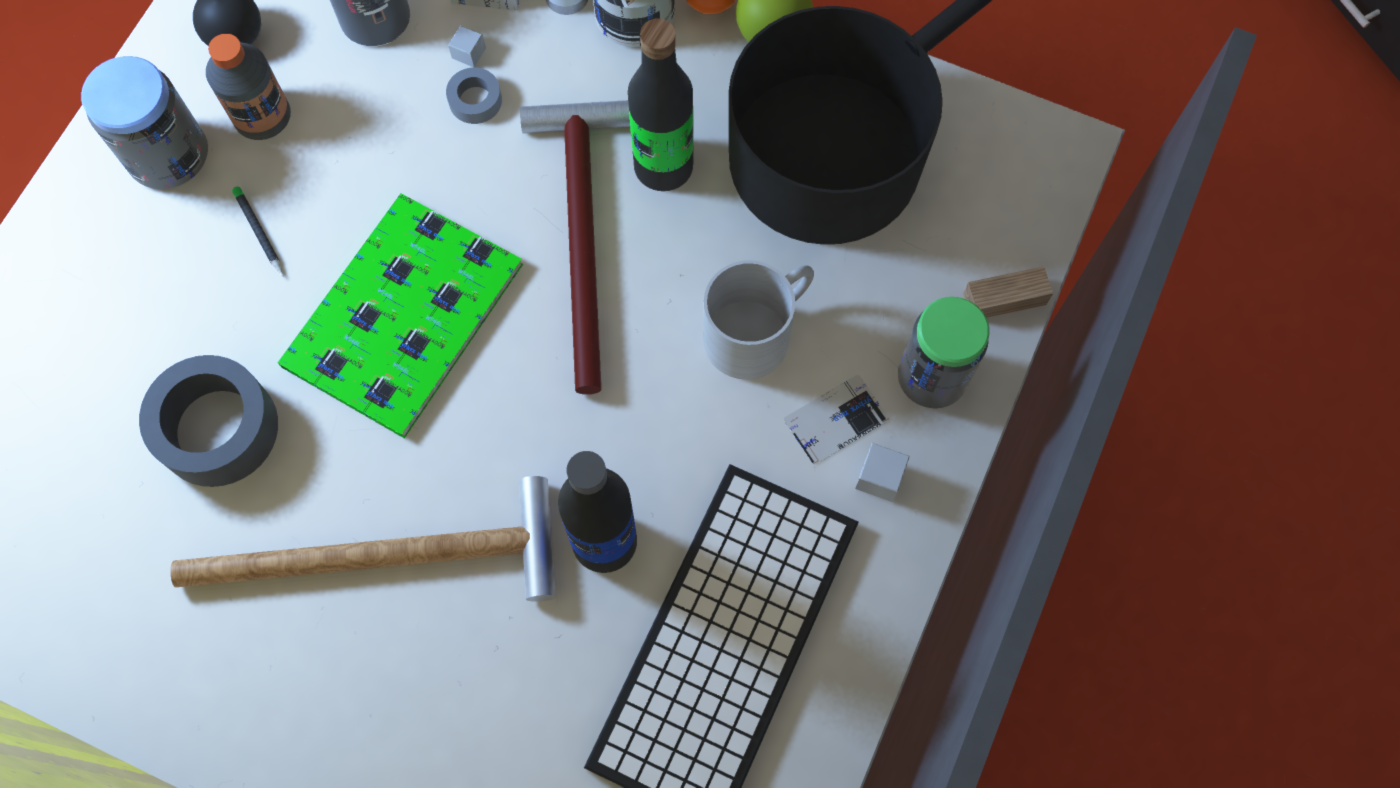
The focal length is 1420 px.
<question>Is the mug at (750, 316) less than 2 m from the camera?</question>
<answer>yes</answer>
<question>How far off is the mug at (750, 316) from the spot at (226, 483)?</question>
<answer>0.51 m</answer>
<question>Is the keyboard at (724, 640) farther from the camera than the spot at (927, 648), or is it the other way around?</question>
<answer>the spot at (927, 648)</answer>
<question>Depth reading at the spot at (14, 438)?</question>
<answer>1.33 m</answer>
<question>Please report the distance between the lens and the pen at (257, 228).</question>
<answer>1.39 m</answer>
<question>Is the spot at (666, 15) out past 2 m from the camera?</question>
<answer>no</answer>
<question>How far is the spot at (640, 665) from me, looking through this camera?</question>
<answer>1.25 m</answer>
